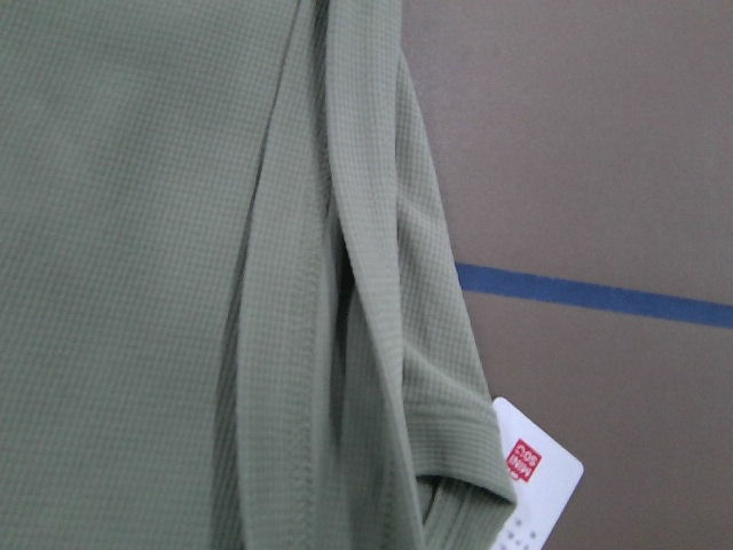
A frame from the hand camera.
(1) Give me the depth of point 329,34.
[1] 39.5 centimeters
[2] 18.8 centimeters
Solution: [2] 18.8 centimeters
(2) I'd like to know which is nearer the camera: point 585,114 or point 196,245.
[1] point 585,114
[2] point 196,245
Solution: [2] point 196,245
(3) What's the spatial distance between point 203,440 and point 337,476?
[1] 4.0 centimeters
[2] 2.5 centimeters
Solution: [1] 4.0 centimeters
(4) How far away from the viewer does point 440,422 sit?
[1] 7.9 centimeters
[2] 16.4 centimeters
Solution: [2] 16.4 centimeters
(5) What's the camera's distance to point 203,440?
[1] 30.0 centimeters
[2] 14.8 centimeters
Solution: [2] 14.8 centimeters
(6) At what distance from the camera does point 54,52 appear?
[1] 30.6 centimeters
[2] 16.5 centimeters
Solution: [2] 16.5 centimeters
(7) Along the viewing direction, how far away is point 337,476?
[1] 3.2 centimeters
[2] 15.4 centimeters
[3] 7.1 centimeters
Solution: [2] 15.4 centimeters
